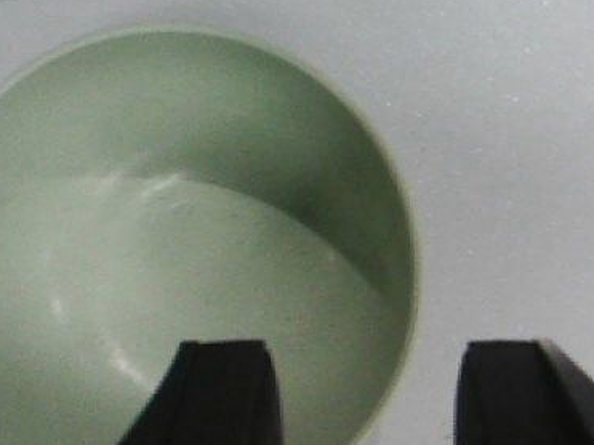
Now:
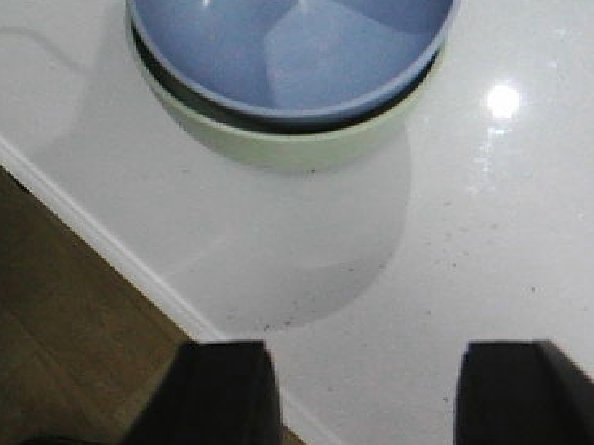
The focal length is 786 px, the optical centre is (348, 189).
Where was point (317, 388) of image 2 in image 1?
out of view
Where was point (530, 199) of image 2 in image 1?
hidden
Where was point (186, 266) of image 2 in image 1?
out of view
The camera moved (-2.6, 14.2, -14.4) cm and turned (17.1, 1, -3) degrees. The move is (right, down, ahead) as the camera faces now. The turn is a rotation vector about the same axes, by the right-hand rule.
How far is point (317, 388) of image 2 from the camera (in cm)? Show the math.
Same point in image 1: out of view, so can't triangulate
Depth: about 32.8 cm
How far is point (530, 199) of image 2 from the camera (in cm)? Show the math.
Same point in image 1: hidden, so can't triangulate
Depth: about 36.1 cm
